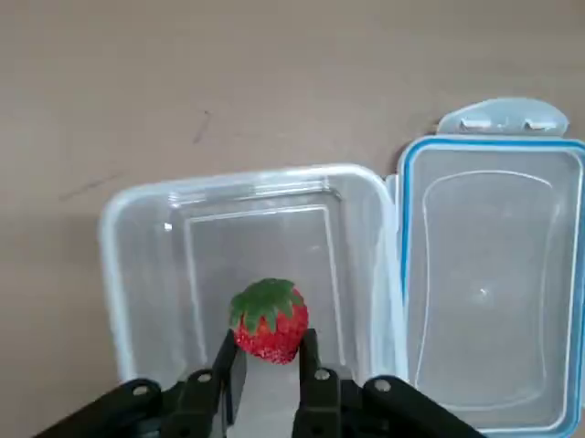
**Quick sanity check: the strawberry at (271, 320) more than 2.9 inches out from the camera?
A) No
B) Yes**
B

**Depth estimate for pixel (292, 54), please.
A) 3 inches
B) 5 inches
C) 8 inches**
C

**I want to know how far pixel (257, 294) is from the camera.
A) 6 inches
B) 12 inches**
A

